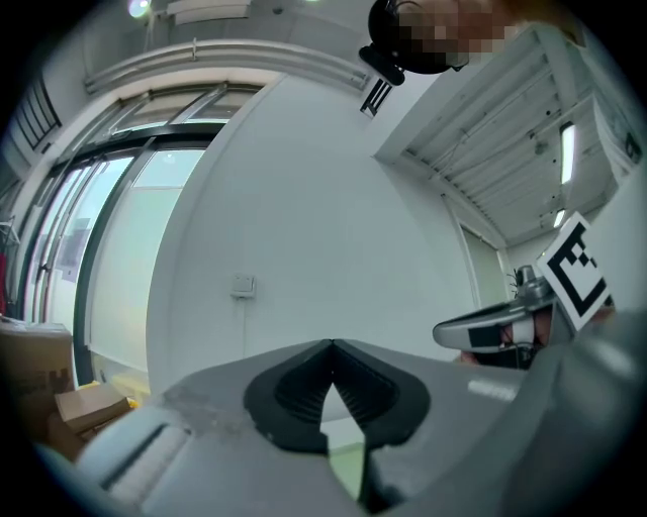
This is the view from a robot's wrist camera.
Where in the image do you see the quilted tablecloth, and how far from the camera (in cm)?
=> Can't see any quilted tablecloth
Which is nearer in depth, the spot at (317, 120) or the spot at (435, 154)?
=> spot at (317, 120)
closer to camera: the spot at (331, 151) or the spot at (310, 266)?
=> spot at (310, 266)
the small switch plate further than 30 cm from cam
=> Yes
